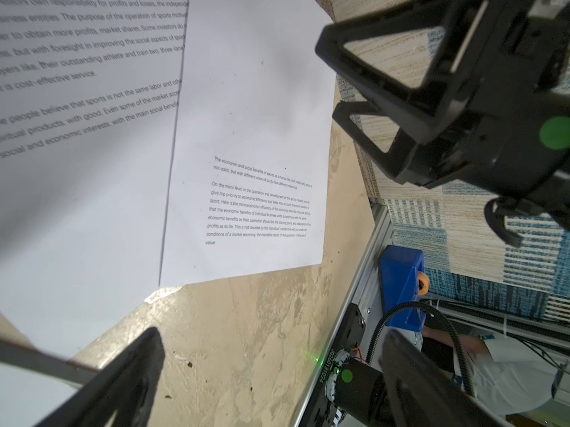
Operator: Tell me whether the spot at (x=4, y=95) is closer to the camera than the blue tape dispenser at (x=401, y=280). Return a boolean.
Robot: True
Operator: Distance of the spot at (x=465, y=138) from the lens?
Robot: 12.1 centimeters
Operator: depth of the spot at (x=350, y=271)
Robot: 39.2 centimeters
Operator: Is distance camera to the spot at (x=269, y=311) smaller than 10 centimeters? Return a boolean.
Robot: False
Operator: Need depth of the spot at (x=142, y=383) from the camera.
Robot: 7.9 centimeters
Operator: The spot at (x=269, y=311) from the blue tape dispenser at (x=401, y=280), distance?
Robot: 30.1 centimeters
